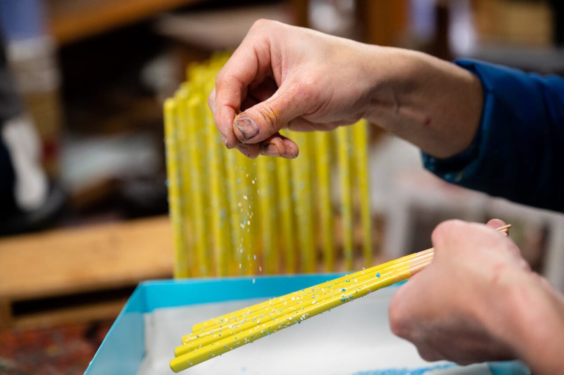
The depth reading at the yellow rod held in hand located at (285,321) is fifty-two centimetres.
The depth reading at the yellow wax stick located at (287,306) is fifty-four centimetres.
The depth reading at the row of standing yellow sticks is seventy-six centimetres.
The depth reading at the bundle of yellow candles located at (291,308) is fifty-three centimetres.
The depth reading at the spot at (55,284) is eighty-four centimetres.
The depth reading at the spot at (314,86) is fifty-seven centimetres.
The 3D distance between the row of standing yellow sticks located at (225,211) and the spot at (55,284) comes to twenty-two centimetres.
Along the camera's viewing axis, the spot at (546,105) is sixty-eight centimetres out.
